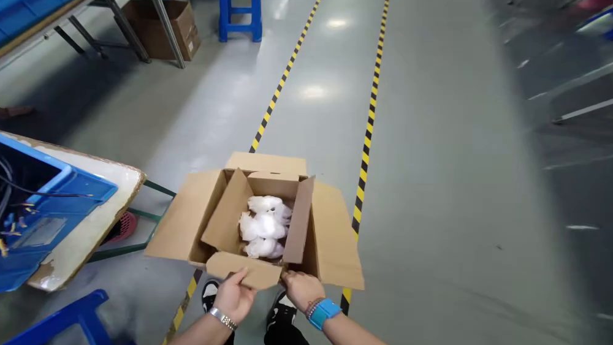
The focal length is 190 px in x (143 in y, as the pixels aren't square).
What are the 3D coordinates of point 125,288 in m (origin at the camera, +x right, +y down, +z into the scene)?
(-0.868, 0.782, 0.740)

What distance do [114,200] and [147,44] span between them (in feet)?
6.184

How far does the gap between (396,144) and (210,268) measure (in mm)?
1520

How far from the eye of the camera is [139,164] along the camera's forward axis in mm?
951

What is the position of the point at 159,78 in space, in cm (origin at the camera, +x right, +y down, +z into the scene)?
(-115.1, -102.5, 125.2)

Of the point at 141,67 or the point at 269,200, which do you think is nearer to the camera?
the point at 269,200

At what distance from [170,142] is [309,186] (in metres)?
1.080

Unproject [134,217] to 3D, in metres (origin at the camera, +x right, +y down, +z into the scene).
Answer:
(-0.945, 0.351, 0.854)

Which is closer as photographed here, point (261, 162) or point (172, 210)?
point (172, 210)

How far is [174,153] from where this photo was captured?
3.436ft

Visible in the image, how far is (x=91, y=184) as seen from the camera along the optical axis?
1.026 feet

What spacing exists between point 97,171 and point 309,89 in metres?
1.521

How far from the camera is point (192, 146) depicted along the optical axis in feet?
3.605

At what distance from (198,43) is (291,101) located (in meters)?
1.101

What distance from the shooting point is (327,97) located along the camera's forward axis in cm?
152.1

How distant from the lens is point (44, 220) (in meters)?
0.249

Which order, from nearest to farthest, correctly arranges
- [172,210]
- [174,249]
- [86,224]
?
1. [86,224]
2. [174,249]
3. [172,210]

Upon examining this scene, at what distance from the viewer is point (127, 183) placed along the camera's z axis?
400 mm

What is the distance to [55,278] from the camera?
279 millimetres

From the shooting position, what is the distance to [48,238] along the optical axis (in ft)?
0.898

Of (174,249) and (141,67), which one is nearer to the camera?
(174,249)

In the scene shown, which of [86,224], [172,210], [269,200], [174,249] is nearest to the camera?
[86,224]

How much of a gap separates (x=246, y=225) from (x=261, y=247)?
95 millimetres
